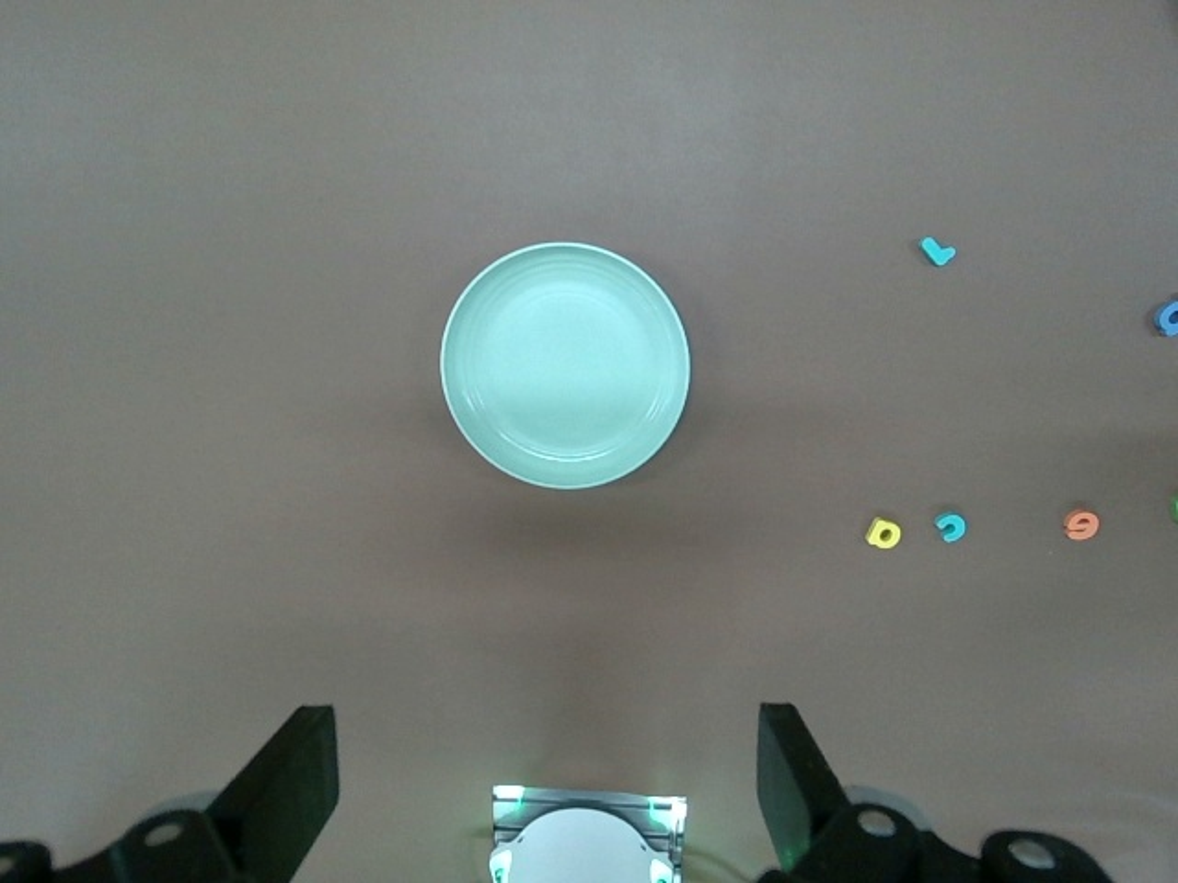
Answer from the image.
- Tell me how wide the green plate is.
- Close to 19.7 centimetres.
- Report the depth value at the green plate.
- 58.6 centimetres from the camera.
